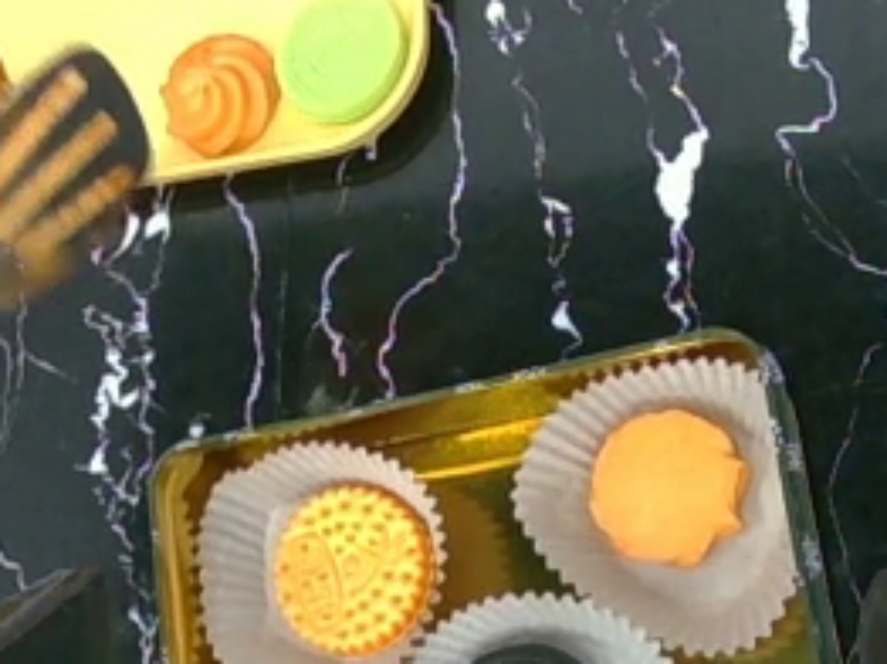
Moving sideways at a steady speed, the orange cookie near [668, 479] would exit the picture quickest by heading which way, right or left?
right
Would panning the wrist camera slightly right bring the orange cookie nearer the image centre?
yes
